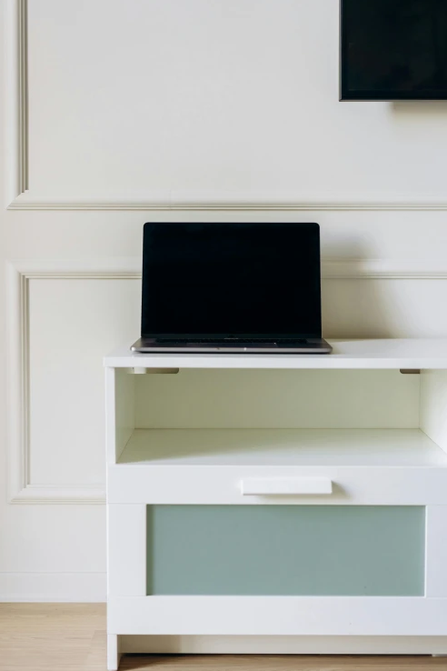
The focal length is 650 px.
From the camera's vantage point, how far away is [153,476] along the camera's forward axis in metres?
1.24

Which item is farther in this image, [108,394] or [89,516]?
[89,516]

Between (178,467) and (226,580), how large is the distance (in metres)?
0.24

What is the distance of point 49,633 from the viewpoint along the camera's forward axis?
143 centimetres

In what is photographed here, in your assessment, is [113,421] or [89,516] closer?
[113,421]

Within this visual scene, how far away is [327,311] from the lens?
1587 mm

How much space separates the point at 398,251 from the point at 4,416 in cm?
104

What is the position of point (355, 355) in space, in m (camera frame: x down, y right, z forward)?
(0.04, 0.25, 1.25)

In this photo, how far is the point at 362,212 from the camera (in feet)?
5.13

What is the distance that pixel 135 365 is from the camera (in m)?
1.22

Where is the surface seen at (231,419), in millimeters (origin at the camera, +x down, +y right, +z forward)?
(206, 19, 1594)

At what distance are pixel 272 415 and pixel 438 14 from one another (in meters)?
1.01

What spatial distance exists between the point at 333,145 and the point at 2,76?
0.81 meters

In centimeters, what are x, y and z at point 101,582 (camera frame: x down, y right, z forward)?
(60, -30, 159)

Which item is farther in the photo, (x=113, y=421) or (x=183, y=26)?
(x=183, y=26)

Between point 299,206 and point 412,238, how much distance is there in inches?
11.2

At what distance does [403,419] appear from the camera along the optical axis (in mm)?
1583

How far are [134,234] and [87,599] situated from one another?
89 centimetres

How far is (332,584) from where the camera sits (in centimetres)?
125

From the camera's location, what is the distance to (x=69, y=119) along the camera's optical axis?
1.56m

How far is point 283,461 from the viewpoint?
1.27m
